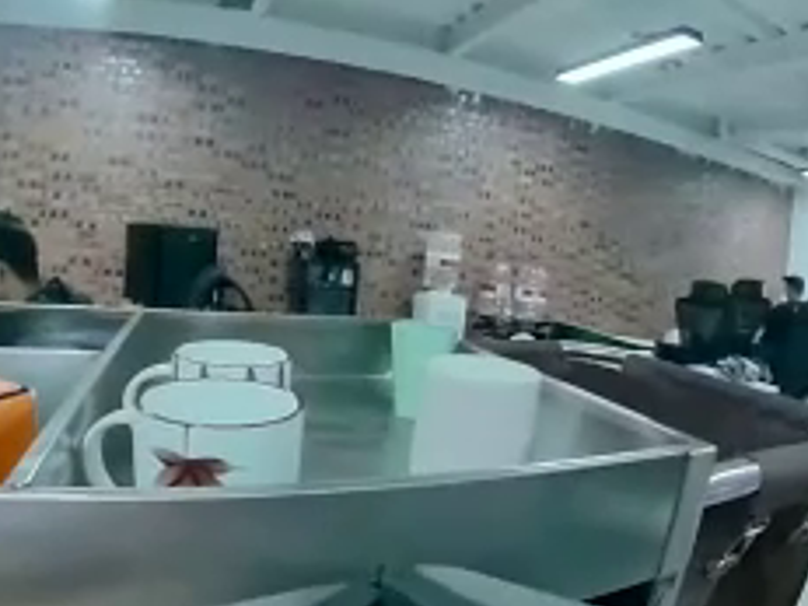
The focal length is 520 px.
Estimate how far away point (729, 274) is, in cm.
525.6
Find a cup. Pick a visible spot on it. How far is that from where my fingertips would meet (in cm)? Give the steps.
Where the fingertips would meet: pixel (410, 561), depth ~ 11.0 cm
Cup: pixel (480, 404), depth ~ 32.9 cm
Ahead = object depth - fingertip depth = 32.9 - 11.0 = 21.9 cm
Right of the fingertips ~ 6.0 cm
Down from the fingertips ~ 0.1 cm
Straight-line distance = sqrt(ahead**2 + right**2 + down**2) = sqrt(21.9**2 + 6.0**2 + 0.1**2) = 22.7 cm
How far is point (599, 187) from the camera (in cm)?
448.9
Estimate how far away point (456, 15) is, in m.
3.501
